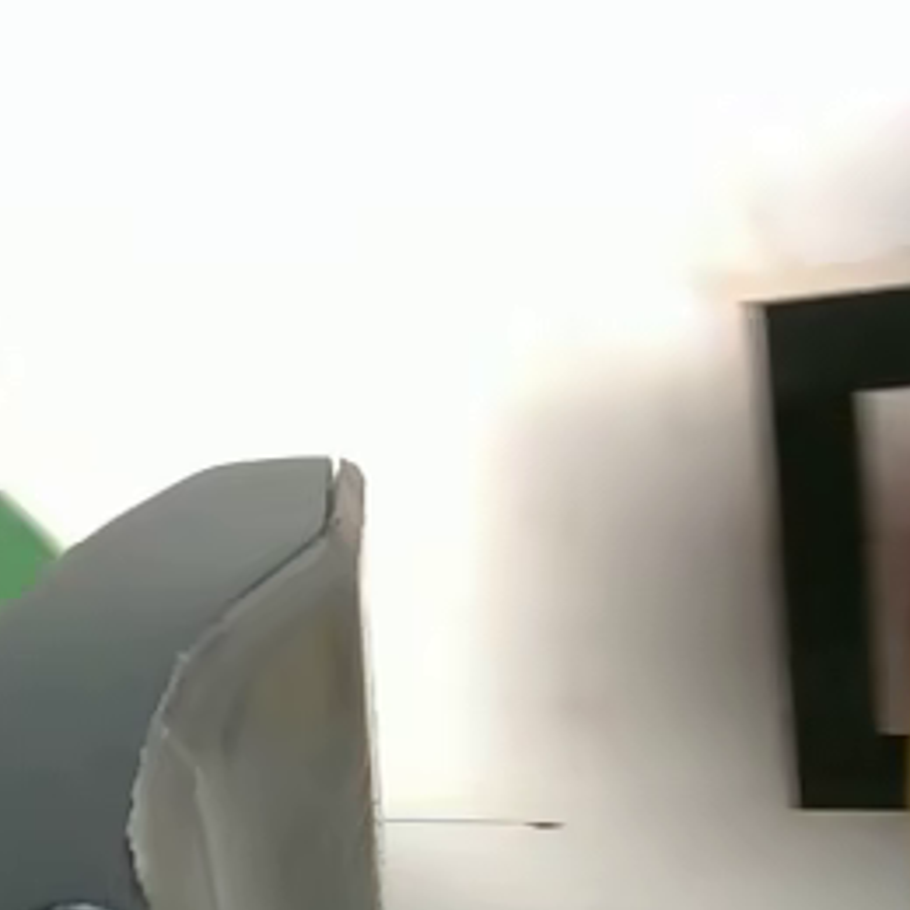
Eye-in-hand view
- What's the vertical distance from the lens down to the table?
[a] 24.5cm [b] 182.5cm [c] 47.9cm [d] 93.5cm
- [a]
